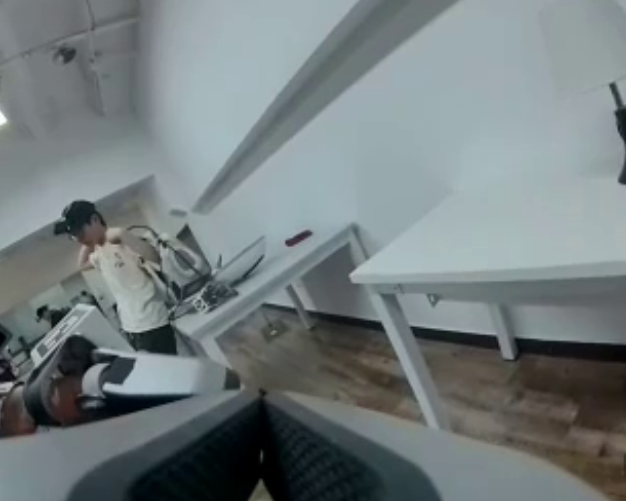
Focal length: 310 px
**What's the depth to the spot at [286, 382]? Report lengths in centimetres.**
Approximately 185 centimetres.

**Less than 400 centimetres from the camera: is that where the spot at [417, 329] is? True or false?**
true

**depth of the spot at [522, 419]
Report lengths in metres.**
Close to 0.90 metres.

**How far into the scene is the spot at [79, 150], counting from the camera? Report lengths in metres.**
2.88 metres.

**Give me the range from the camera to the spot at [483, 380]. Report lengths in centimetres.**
Around 115 centimetres.

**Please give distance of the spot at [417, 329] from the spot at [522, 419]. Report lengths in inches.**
Around 30 inches, point to point.

